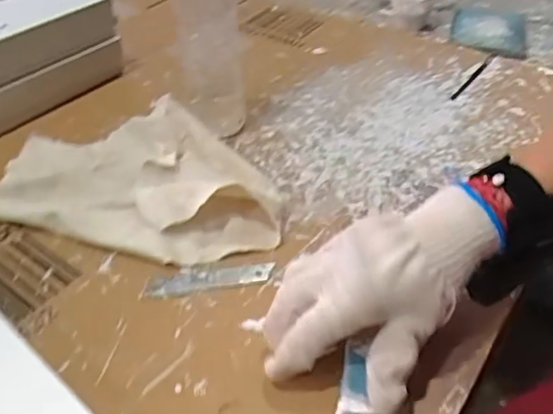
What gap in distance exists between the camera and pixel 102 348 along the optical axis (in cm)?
39.8

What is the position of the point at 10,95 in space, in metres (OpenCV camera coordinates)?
(-0.284, -0.119, 0.595)

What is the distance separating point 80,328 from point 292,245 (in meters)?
0.174

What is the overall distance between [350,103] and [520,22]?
31.9 centimetres

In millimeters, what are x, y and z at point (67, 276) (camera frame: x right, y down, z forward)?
(-165, 54, 449)

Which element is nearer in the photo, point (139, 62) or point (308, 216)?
point (308, 216)

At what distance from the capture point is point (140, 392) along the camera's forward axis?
0.374m

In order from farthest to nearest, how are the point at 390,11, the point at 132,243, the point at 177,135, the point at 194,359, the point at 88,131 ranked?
the point at 390,11
the point at 88,131
the point at 177,135
the point at 132,243
the point at 194,359

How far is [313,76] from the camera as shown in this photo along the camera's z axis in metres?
0.694

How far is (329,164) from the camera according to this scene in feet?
1.807

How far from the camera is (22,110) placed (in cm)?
61.5

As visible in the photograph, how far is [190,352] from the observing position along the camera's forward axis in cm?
39.3

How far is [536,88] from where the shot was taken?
0.636m

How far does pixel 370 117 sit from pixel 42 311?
376mm

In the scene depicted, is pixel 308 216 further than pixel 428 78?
No

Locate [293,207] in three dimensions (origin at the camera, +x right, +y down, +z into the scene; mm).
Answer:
(15, 0, 506)

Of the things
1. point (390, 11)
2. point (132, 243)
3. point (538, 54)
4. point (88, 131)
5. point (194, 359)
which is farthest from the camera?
point (390, 11)

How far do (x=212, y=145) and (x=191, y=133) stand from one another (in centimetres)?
2.3

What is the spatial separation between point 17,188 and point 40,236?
0.168ft

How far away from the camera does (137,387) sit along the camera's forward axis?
1.236 feet

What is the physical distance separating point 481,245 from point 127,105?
0.440 meters

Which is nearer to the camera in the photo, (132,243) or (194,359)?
(194,359)

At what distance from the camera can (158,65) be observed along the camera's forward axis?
72.5 centimetres
